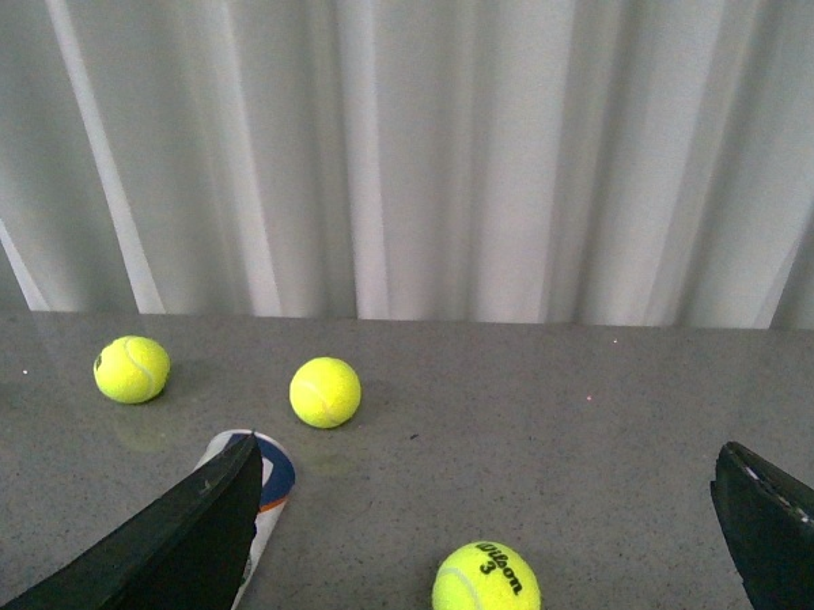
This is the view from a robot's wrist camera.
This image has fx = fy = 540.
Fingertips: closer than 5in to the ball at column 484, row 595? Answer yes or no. no
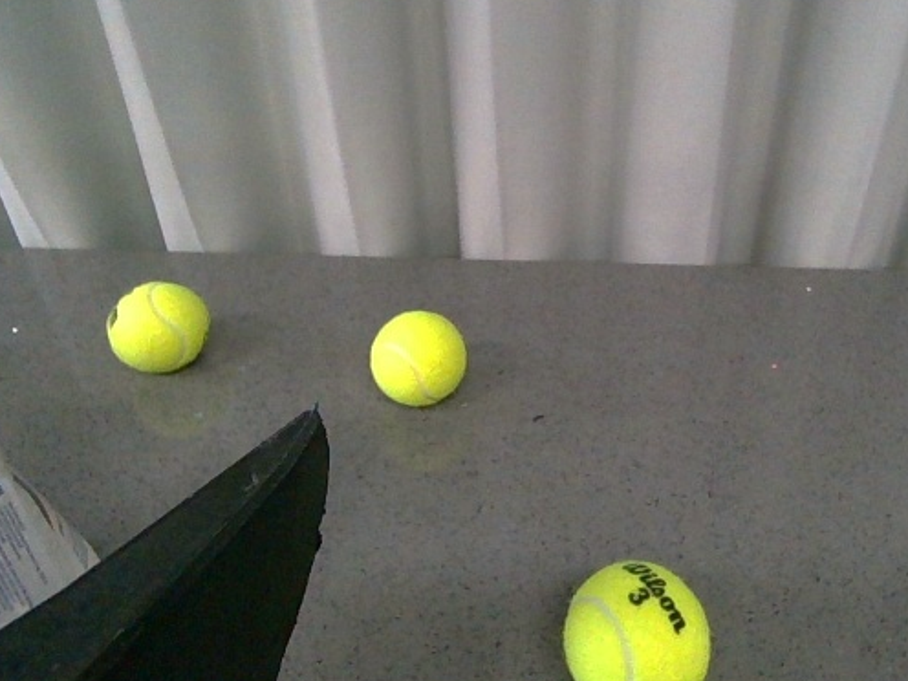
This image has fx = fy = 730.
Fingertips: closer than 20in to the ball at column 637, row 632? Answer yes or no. yes
